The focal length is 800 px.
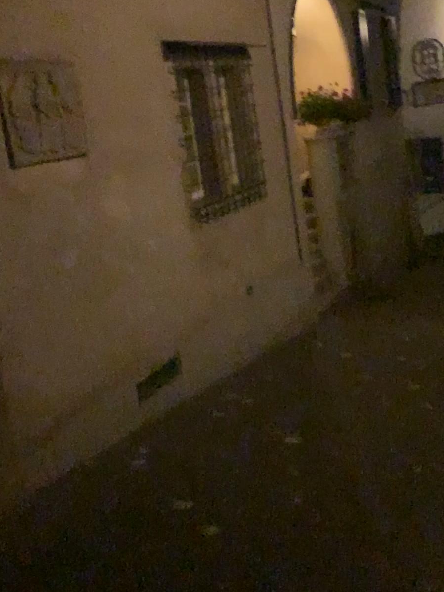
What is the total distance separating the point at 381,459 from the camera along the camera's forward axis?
461cm

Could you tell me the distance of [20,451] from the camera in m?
4.53

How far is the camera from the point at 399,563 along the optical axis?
3434 mm

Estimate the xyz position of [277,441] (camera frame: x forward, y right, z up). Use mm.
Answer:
(5008, 337, -889)

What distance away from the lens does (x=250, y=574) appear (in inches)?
135

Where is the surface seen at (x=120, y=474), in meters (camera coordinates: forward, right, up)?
(4.65, -0.58, -1.02)

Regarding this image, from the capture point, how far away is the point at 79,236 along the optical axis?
4.96 meters

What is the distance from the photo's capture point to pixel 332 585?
10.8ft

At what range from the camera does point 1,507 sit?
13.6 ft

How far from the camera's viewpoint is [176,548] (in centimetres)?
370

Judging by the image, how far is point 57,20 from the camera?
481 centimetres
